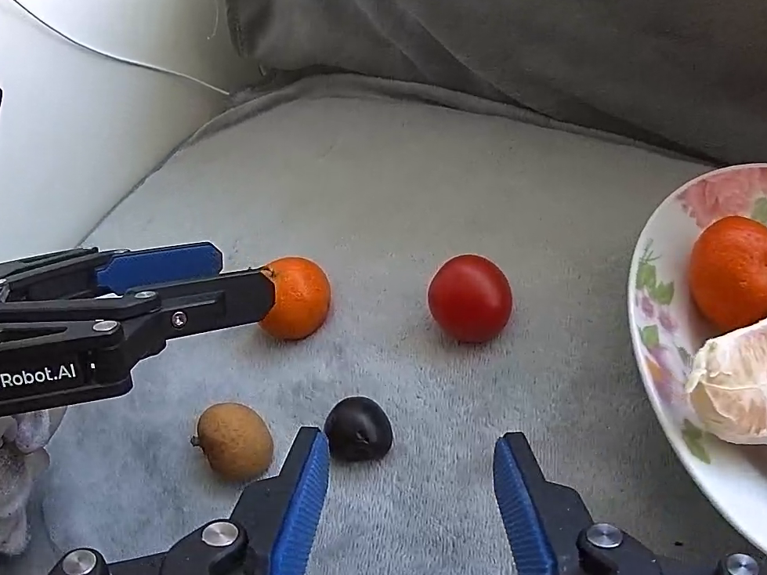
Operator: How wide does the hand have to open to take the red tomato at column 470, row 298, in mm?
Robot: Somewhere near 31mm.
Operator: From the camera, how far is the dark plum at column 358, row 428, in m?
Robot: About 0.158m.
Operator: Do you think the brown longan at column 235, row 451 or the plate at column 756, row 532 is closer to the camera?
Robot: The closer one is the plate.
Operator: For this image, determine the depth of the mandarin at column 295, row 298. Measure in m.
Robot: The mandarin at column 295, row 298 sits about 0.197m away.
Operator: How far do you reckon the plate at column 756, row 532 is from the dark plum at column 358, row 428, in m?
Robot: About 0.126m.
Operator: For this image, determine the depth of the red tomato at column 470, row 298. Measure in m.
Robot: 0.172m.
